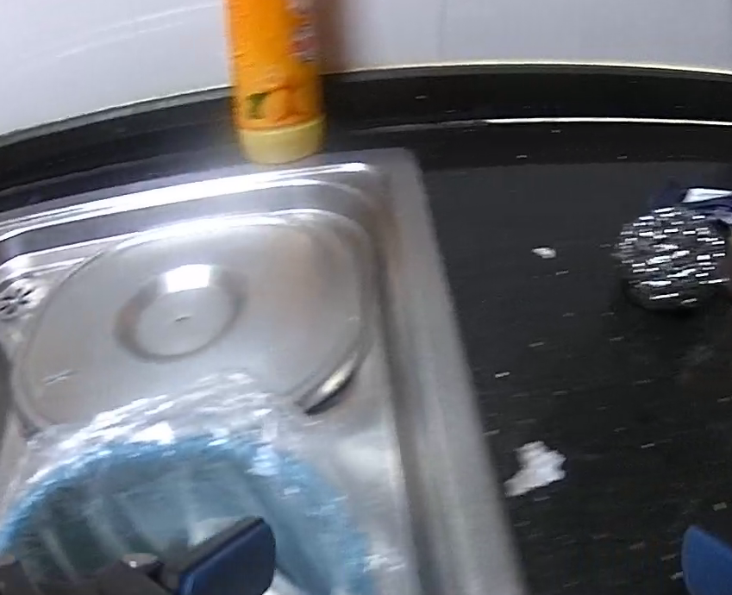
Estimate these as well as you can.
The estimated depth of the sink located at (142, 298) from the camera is 13.9in.
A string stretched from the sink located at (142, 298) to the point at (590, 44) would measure 14.1in.
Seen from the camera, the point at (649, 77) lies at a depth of 17.3in.
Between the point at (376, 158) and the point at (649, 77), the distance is 8.8in.
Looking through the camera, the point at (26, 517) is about 9.5in away.
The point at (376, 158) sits 16.3in from the camera.
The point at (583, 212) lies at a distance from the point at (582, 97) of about 5.5in.
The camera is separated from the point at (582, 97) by 17.7in.
